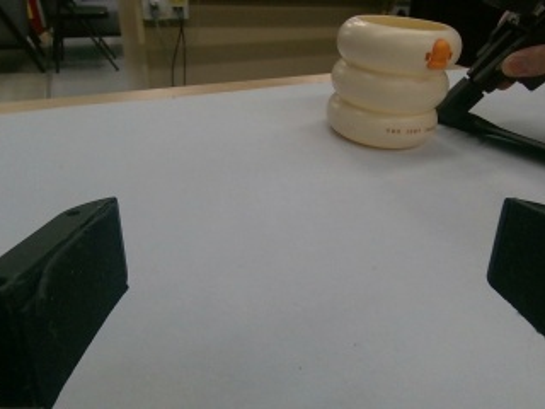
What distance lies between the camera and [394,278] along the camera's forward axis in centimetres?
20.2

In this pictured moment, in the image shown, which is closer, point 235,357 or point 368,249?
point 235,357

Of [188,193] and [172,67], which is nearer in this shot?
[188,193]

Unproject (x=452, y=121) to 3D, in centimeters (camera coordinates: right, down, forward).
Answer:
(18.5, -8.5, 38.3)

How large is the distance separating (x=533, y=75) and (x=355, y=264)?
0.850 ft

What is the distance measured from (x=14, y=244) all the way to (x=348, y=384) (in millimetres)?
190

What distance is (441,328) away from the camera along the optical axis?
17.6cm

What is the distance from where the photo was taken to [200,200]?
253 millimetres

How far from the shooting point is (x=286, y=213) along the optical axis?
24.7 cm

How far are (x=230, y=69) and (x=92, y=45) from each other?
2513mm

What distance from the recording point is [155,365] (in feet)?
0.49

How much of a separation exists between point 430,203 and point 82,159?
0.27 m

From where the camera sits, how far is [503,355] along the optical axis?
16.5cm

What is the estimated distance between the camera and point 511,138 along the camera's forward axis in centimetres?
35.1

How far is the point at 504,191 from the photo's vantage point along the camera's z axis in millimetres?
290

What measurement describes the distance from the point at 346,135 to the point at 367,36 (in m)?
0.08

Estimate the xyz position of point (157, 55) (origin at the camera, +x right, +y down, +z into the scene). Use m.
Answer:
(-0.467, -0.606, 1.493)

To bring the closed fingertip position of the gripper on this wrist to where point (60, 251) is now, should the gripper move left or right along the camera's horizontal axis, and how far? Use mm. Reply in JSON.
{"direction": "left", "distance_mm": 46}

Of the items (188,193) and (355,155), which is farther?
(355,155)

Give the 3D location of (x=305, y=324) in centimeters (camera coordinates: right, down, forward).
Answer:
(1.5, 5.6, 17.2)

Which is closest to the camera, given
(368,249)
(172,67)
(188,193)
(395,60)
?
(368,249)

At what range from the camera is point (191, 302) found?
17.9 centimetres

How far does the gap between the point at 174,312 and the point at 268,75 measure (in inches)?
67.29

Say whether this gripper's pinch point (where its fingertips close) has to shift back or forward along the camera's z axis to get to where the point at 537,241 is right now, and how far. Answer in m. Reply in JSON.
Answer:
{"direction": "back", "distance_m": 0.030}

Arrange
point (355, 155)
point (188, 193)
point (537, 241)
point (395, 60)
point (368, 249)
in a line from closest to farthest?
1. point (537, 241)
2. point (368, 249)
3. point (188, 193)
4. point (395, 60)
5. point (355, 155)

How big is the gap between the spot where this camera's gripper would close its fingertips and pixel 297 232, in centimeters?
11.7

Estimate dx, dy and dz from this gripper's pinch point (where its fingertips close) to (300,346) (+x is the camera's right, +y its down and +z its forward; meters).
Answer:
(0.004, 0.055, 0.049)
